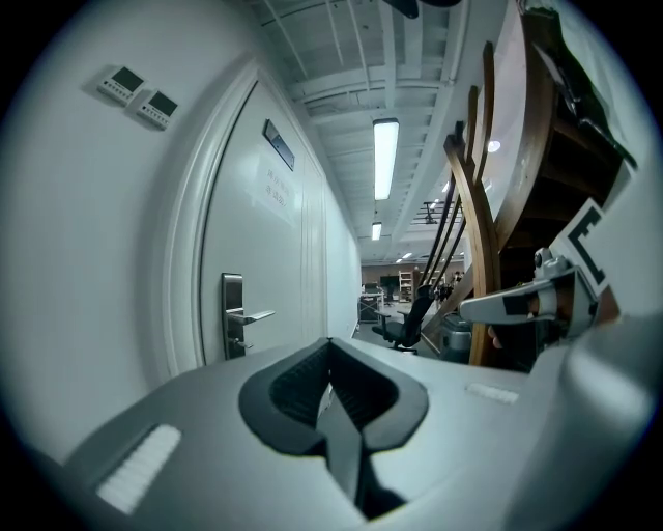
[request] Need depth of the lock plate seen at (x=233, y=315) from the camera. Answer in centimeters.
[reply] around 37cm
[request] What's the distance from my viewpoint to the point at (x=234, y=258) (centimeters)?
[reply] around 41cm
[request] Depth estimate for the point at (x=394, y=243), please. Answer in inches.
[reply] around 135in
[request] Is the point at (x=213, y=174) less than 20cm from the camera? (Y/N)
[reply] N
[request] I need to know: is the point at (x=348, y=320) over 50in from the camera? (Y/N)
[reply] Y
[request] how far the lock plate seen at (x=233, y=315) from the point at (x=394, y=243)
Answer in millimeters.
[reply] around 3573mm
